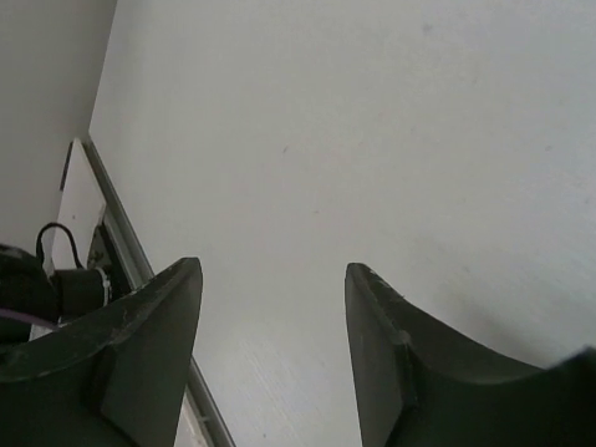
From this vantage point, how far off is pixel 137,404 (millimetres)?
89 mm
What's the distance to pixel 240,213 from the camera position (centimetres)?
36.7 cm
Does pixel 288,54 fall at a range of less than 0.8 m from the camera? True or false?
True
